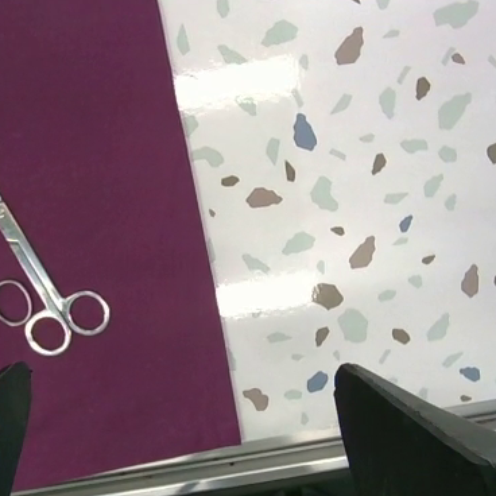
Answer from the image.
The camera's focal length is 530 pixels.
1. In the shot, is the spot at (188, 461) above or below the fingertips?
below
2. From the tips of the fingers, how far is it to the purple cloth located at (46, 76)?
8.7 inches
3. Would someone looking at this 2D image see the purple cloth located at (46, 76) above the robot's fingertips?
yes
